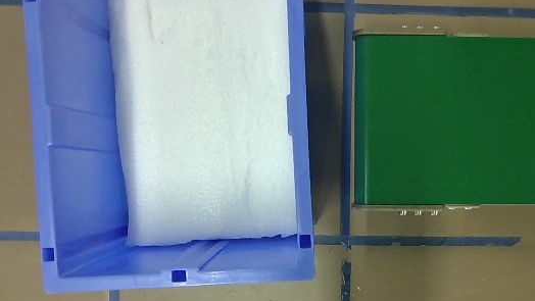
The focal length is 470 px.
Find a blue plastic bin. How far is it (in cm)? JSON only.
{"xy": [87, 256], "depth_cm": 39.3}
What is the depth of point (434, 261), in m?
0.499
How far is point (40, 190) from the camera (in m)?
0.350
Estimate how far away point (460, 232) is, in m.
0.498
